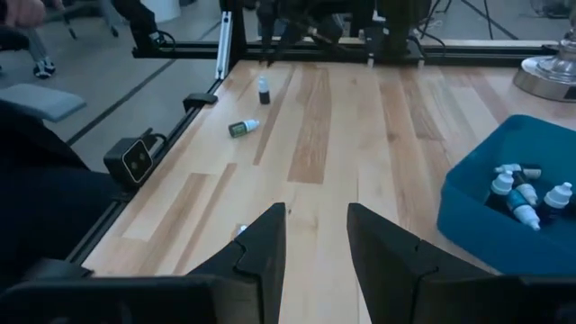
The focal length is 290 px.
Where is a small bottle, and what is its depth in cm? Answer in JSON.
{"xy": [243, 127], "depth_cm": 45.2}
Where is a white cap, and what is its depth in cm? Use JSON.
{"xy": [502, 183], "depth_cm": 30.5}
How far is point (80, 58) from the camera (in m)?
3.12
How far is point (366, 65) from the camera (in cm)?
65.7
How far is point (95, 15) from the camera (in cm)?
428.0
